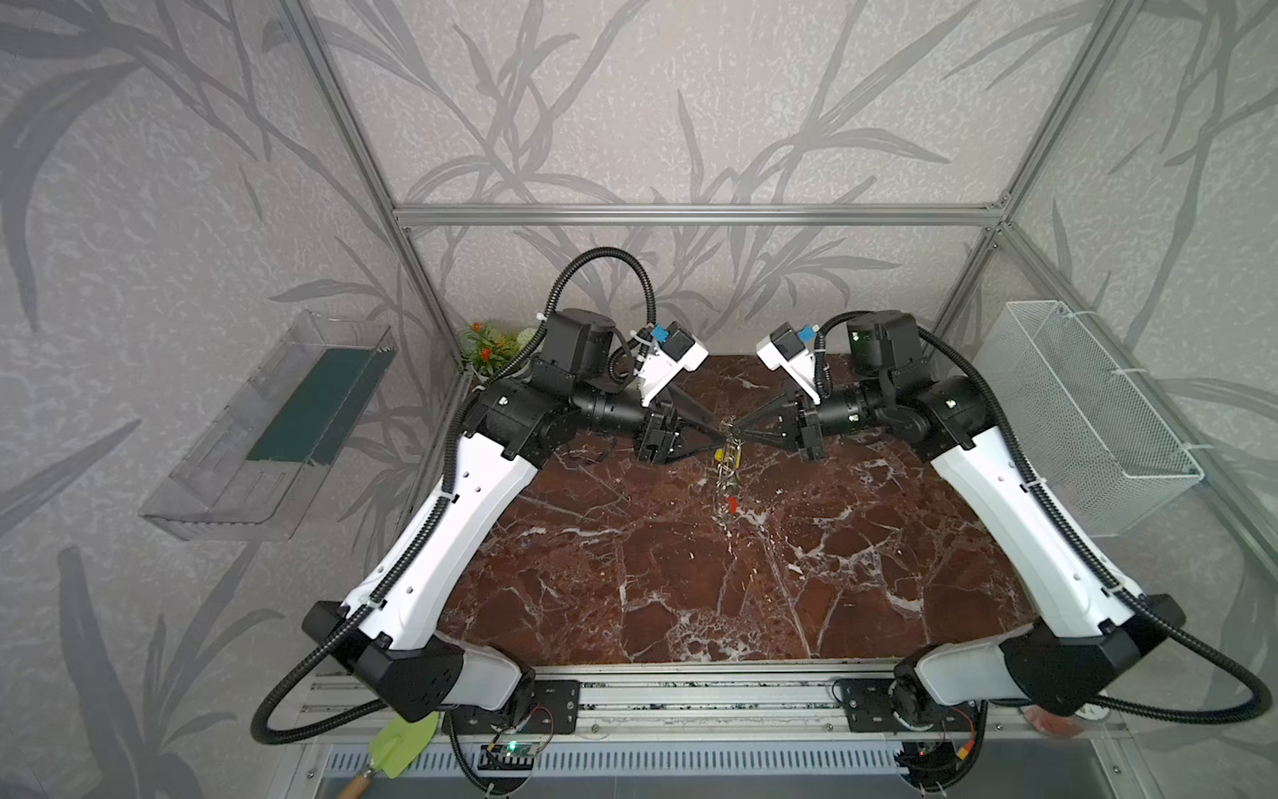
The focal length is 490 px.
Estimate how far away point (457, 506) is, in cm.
42.1
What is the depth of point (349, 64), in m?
0.775
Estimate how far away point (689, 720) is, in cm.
74.2
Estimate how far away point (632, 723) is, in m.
0.741
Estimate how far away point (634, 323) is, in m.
1.207
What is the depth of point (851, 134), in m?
0.868
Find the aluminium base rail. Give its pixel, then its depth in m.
(731, 716), 0.744 m
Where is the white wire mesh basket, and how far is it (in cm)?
(1105, 455), 62.2 cm
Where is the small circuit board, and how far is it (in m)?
(503, 756), 0.732 m
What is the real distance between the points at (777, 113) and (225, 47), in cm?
78.4
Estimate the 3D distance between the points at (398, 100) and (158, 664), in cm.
84.7
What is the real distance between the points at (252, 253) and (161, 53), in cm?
22.3
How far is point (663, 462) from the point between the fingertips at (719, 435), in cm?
8.4
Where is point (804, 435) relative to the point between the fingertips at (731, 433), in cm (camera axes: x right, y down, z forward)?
7.3, -0.2, -5.9
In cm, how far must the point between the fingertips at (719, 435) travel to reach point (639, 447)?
11.0
